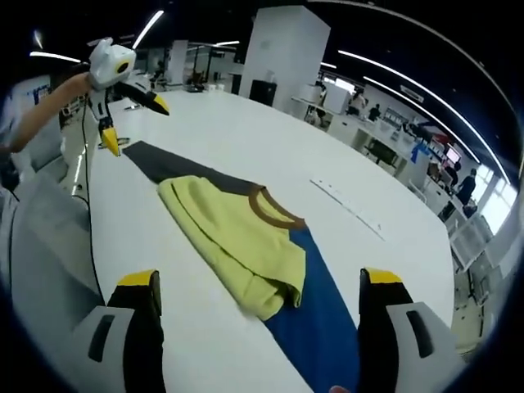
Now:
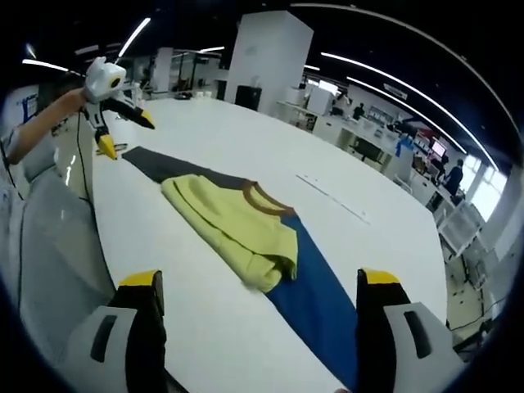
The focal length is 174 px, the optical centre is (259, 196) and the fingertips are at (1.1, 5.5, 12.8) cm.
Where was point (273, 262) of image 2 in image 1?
[275, 287]
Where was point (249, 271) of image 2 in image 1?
[247, 296]
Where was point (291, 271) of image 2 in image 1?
[294, 298]
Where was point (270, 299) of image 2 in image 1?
[268, 327]
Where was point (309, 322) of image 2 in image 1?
[308, 353]
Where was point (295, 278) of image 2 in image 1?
[299, 305]
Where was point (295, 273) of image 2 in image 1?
[299, 300]
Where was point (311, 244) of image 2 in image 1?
[321, 264]
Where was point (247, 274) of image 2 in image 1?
[244, 299]
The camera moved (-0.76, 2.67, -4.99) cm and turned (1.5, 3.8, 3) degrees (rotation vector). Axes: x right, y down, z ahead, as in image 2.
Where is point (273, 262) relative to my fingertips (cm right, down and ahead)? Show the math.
Same point in image 1: (275, 287)
Lens distortion: too large to triangulate
Estimated depth ≈ 27.3 cm
Right of the camera ≈ 2.2 cm
Down from the camera ≈ 11.0 cm
Offset = (right, down, depth) − fingertips = (2.2, 11.0, 27.3) − (1.1, 5.5, 12.8) = (1.1, 5.5, 14.5) cm
Between the fingers? no
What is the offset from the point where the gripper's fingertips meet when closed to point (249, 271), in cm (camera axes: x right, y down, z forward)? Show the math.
Same point in image 1: (247, 296)
Lens distortion: too large to triangulate
Estimated depth ≈ 26.3 cm
Right of the camera ≈ -1.7 cm
Down from the camera ≈ 12.2 cm
Offset = (right, down, depth) − fingertips = (-1.7, 12.2, 26.3) − (1.1, 5.5, 12.8) = (-2.8, 6.7, 13.5) cm
Between the fingers? no
